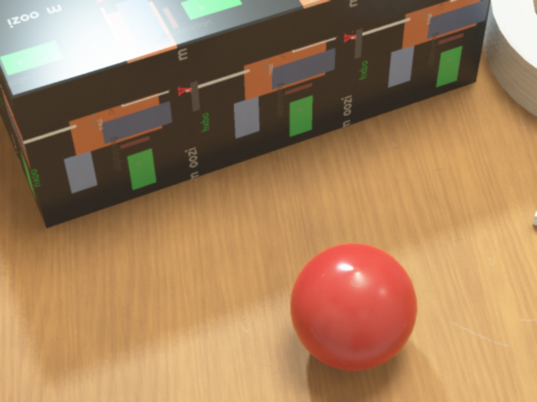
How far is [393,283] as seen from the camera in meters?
0.375

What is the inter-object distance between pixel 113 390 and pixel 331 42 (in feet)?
0.490

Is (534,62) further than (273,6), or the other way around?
(534,62)

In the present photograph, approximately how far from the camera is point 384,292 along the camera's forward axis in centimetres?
37.2

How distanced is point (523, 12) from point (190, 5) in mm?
149

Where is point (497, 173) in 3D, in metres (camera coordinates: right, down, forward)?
(0.090, -0.011, 0.454)

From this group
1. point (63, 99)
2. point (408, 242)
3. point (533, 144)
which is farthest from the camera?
point (533, 144)

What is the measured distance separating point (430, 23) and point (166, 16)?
10.5cm

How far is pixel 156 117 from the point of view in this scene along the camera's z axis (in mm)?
420

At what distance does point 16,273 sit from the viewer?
0.427 meters

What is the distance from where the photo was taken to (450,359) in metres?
0.402

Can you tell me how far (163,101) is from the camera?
415 millimetres

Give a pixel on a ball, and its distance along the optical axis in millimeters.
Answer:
(353,306), 369 millimeters

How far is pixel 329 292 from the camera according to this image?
0.372 meters

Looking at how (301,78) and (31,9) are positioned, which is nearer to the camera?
(31,9)

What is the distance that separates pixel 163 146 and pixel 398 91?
0.331 ft

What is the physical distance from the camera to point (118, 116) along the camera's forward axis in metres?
0.411

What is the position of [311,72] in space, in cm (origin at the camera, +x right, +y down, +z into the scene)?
(1.6, -4.9, 43.7)
